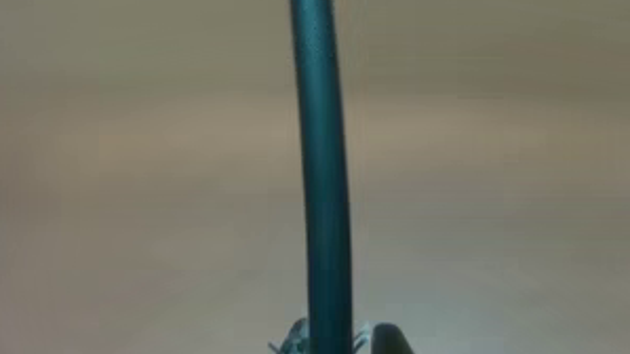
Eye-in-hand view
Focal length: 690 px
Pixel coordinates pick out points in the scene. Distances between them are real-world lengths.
d(pixel 95,186, pixel 279,156): 14.2 cm
spatial distance pixel 367,184 to pixel 624,5: 22.5 cm
pixel 95,186 camera distance: 54.4 cm
